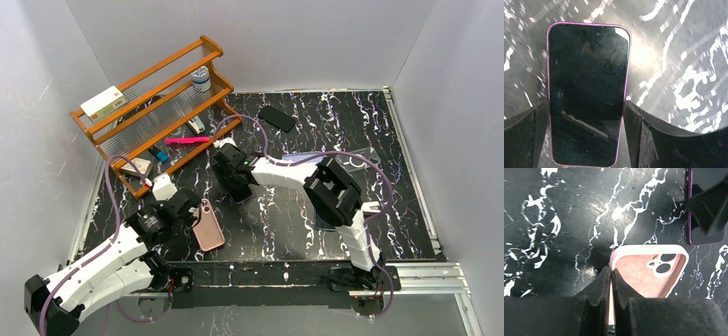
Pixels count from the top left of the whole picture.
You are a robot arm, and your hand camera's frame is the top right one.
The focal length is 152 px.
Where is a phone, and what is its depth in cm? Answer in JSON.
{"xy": [587, 91], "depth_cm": 13.6}
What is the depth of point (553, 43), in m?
0.126
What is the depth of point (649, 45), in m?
0.138
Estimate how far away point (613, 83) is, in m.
0.135
